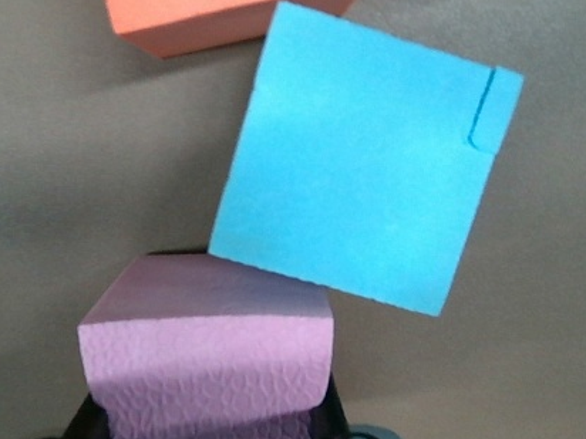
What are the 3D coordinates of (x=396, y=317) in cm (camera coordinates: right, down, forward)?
(3.6, 3.5, 20.0)

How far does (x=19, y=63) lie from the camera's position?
17.5 centimetres

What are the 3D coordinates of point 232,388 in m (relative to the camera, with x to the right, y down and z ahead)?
(-0.014, 0.039, 0.129)

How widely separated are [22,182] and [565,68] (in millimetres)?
188

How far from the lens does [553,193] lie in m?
0.195

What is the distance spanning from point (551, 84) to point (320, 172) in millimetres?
104

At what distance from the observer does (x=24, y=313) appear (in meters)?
0.192

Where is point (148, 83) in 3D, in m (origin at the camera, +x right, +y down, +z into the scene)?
(-0.048, -0.046, 0.179)

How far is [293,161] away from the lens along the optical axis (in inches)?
5.07

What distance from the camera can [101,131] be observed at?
0.181 metres

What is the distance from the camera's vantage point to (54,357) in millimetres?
196

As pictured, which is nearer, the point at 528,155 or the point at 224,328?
the point at 224,328

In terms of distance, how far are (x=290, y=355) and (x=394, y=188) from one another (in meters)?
0.046

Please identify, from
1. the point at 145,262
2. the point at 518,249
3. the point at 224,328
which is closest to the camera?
the point at 224,328

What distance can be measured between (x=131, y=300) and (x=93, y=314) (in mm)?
11

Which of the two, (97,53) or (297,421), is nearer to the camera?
(297,421)

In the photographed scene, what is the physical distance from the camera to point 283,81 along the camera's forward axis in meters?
0.125

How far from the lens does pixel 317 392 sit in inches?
5.18

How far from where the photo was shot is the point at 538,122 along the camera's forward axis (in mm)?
190

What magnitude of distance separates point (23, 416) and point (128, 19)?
156mm

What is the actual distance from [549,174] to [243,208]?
11.8 cm

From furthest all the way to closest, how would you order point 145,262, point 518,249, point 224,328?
point 518,249, point 145,262, point 224,328
